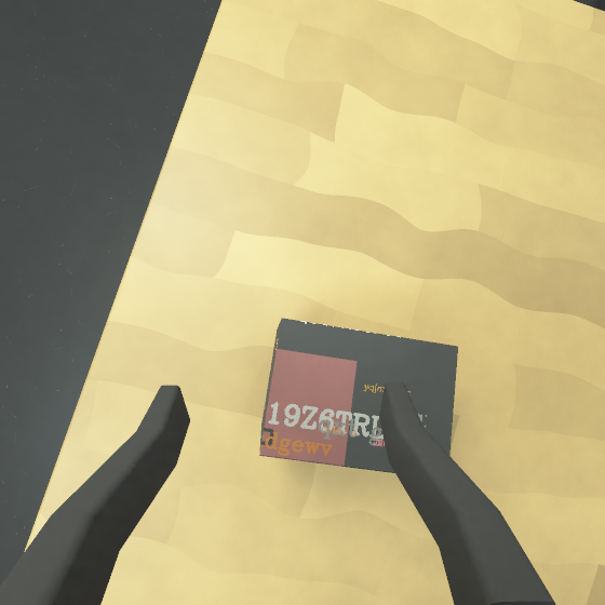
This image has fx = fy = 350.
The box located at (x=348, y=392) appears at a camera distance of 7.4 in.
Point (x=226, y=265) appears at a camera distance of 11.0 in.
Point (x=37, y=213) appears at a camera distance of 37.1 in.
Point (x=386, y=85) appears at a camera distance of 12.6 in.
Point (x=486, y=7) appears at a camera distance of 13.5 in.
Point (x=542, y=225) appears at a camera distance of 12.4 in.
